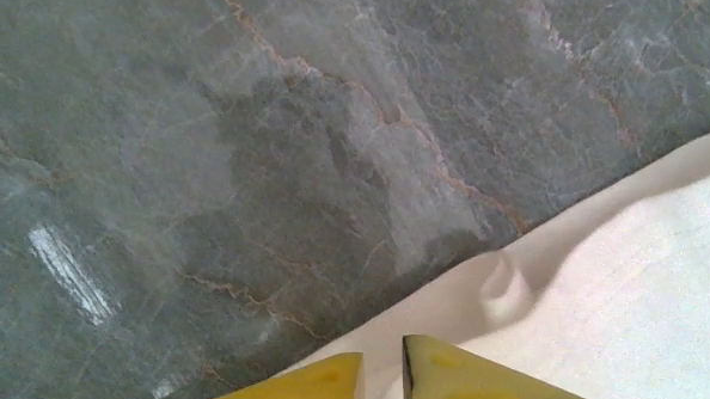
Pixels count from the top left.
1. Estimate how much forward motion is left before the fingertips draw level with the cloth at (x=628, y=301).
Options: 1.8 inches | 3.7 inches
1.8 inches
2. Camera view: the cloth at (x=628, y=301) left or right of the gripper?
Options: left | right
right
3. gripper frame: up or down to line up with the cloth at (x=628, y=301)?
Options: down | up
down
